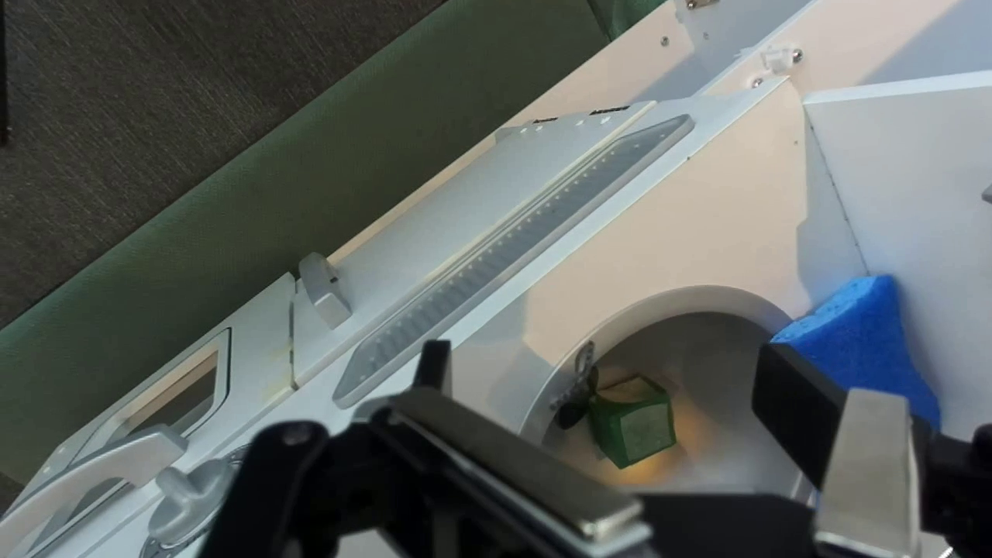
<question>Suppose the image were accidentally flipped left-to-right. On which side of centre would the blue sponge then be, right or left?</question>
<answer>Left</answer>
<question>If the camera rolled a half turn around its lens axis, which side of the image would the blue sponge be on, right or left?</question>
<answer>Left</answer>
